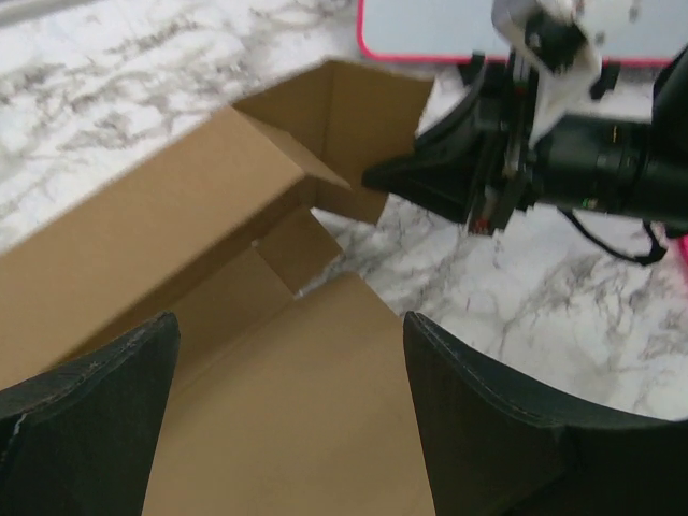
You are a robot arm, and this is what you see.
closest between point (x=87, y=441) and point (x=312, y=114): point (x=87, y=441)
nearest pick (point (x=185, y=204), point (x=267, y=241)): point (x=185, y=204)
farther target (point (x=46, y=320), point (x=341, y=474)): point (x=341, y=474)
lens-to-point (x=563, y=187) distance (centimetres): 27.1
